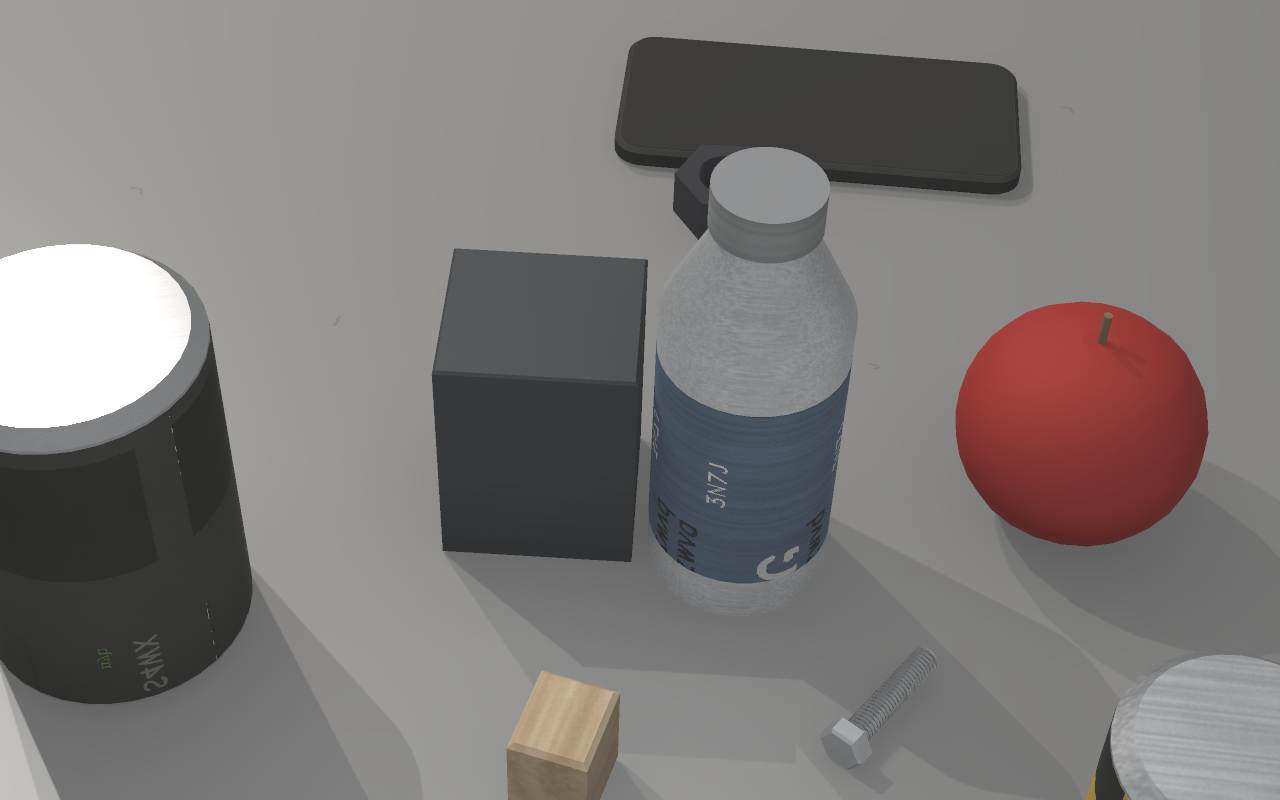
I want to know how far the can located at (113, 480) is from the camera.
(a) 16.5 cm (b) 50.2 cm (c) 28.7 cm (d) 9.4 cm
(b)
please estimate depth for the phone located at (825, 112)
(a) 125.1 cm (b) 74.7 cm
(b)
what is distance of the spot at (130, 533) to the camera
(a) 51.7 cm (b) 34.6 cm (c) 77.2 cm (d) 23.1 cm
(a)
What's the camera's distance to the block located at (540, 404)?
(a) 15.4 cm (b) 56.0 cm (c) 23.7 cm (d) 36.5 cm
(b)
